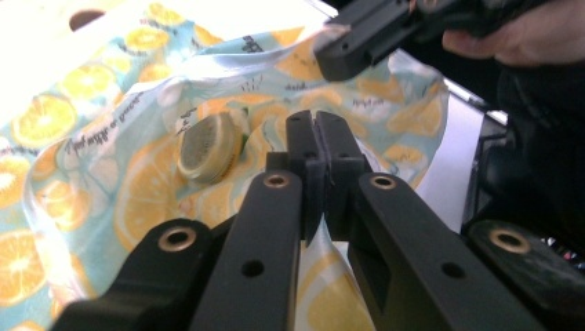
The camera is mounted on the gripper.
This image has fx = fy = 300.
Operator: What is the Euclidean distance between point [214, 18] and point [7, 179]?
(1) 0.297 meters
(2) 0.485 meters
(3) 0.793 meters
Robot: 1
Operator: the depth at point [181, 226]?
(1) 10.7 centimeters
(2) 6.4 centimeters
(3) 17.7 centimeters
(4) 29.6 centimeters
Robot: 2
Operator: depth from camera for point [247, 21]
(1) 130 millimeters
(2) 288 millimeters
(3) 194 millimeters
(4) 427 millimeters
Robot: 4
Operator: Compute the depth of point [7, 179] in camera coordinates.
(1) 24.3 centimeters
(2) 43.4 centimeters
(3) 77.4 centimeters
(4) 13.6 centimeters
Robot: 1
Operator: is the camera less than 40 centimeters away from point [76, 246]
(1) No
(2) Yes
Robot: 2
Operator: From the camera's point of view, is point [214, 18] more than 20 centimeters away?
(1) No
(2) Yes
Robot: 2
